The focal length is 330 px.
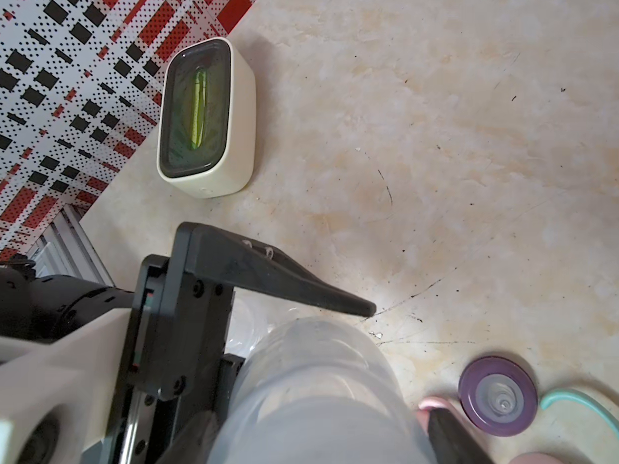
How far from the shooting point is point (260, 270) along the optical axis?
0.14 m

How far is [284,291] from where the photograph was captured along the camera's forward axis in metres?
0.14

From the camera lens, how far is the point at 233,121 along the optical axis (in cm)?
44.8

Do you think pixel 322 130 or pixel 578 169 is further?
pixel 322 130

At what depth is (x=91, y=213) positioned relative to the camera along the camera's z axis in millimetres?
601

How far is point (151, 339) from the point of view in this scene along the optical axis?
0.455ft

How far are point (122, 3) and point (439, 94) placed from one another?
470 mm

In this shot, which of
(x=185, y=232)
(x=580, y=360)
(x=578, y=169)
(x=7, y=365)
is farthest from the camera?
(x=578, y=169)

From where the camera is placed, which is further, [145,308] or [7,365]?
[145,308]

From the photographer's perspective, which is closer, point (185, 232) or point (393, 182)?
point (185, 232)

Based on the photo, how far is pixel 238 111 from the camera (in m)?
0.46

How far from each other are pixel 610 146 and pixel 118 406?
18.25 inches

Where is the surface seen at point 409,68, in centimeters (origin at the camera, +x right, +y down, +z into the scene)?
(13.2, -19.9, 44.7)

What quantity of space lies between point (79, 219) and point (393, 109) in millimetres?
567

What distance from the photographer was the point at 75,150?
0.58m

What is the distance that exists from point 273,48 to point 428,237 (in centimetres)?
37.1

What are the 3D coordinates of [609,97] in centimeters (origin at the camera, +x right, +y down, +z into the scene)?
(32.0, -13.3, 35.3)

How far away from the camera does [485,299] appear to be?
345 mm

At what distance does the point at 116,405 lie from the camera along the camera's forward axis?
13.2 cm

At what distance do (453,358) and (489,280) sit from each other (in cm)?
8.6

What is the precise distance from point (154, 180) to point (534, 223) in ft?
1.78

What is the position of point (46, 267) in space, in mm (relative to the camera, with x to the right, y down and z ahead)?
(-465, 60, 604)

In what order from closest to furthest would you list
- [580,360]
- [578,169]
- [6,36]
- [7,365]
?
[7,365] < [580,360] < [578,169] < [6,36]
